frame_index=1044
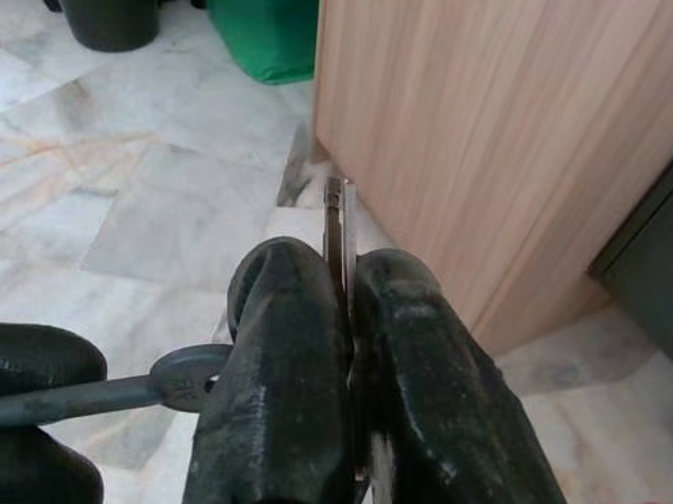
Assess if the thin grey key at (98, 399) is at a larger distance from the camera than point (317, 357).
Yes
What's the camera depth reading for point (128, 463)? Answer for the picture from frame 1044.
80.5 cm
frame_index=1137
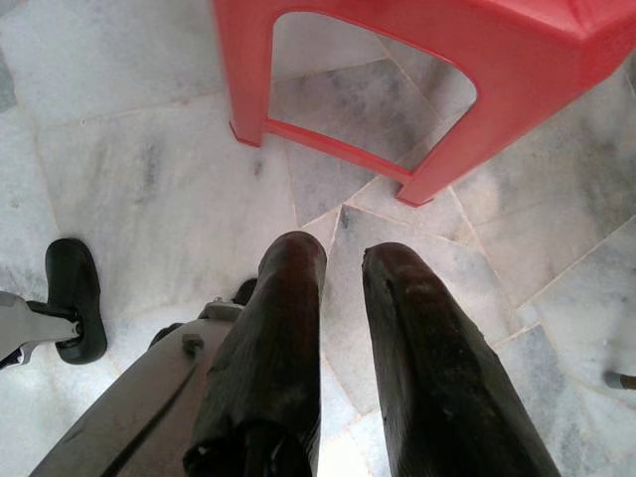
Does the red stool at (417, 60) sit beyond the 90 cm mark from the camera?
No
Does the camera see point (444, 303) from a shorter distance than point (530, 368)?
Yes
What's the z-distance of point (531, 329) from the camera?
67.3 cm
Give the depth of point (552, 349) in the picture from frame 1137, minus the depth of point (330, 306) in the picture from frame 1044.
60.4 cm
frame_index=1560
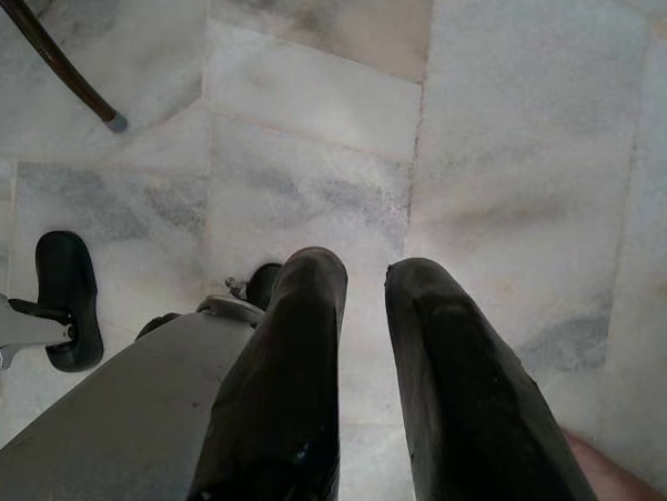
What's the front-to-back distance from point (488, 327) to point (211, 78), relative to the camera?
55.6 cm
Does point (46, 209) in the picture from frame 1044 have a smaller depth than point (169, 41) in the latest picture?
No
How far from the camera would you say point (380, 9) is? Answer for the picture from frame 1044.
78.2 cm
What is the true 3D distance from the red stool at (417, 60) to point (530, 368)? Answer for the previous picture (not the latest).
54.6 cm
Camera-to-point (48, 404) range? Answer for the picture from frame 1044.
11.3 cm
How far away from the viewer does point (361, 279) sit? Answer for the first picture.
8.7 cm
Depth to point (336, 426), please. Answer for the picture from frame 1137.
66.1 cm
